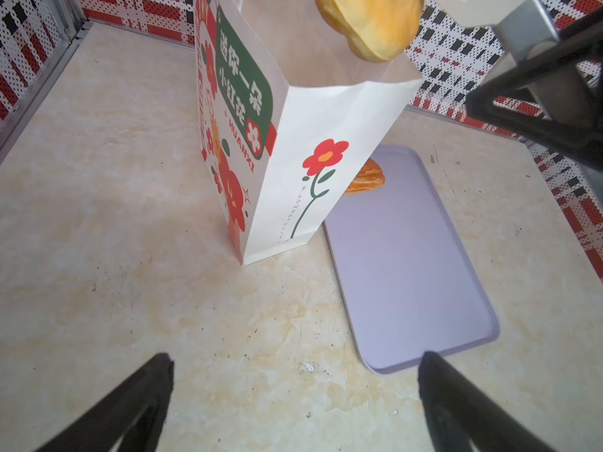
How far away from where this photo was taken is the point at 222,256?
1.157 ft

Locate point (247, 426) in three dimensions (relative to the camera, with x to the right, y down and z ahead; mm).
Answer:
(-59, 207, 281)

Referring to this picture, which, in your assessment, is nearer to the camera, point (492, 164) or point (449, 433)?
point (449, 433)

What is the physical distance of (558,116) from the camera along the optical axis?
0.467ft

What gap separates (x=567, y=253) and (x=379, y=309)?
52.5 centimetres

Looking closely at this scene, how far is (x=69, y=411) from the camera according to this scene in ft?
0.800

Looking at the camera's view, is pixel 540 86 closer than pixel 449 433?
No

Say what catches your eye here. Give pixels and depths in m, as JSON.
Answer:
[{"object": "lilac tray", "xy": [410, 274], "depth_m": 0.428}, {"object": "white paper bag", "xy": [319, 136], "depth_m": 0.180}]

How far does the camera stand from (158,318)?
0.299m

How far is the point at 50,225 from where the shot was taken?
0.306 metres

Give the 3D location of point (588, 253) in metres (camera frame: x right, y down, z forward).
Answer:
(0.717, 0.064, 0.650)

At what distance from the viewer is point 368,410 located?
12.75 inches

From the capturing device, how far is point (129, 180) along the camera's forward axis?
1.178 feet

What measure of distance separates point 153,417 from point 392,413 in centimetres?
33.7

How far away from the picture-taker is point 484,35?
57.3 centimetres

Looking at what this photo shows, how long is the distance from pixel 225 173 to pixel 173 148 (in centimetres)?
17.4

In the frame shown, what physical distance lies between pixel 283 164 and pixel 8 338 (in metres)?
0.328

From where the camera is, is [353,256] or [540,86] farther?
[353,256]
